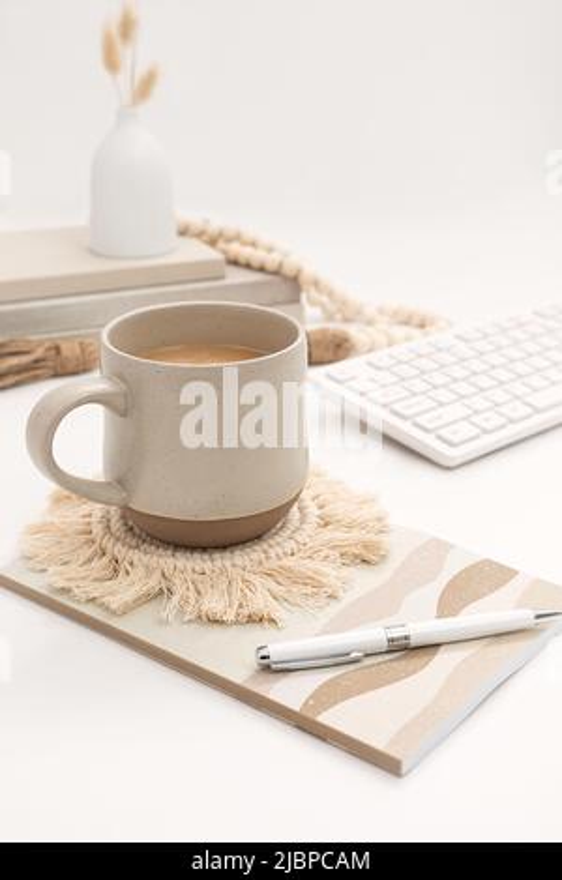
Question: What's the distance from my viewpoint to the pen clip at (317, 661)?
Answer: ~0.873 m.

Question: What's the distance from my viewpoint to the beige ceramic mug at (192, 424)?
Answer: ~0.905 m.

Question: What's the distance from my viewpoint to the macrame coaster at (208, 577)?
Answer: ~0.929 m.

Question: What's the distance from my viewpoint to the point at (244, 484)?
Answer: ~0.920 m.

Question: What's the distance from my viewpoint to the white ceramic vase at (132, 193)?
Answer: ~1.291 m.

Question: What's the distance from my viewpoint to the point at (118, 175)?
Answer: ~1.286 m.

